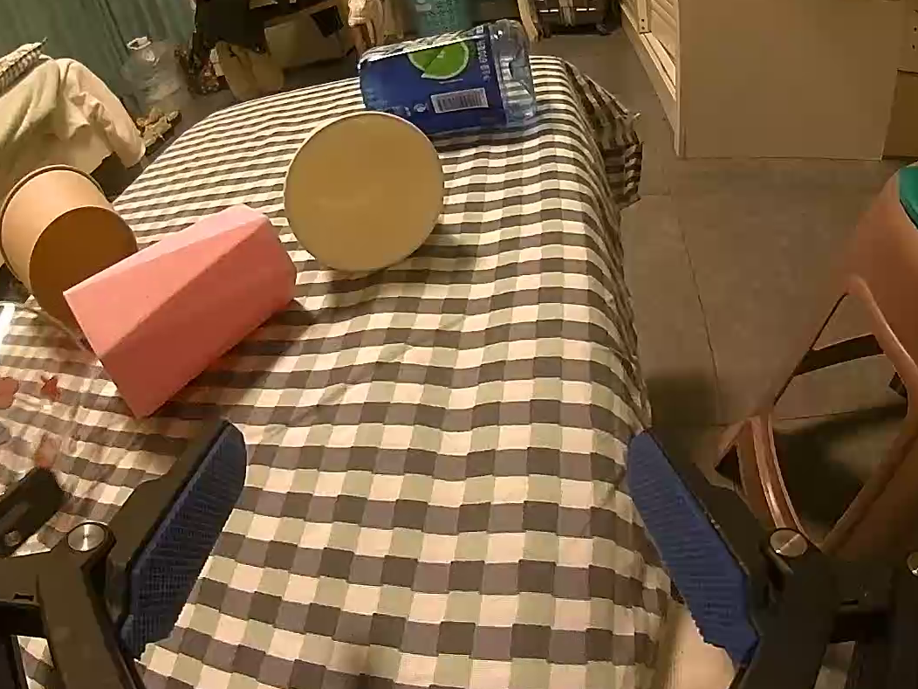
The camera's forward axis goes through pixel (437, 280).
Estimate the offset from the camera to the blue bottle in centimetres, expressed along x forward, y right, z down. 31.5, 0.6, -11.7
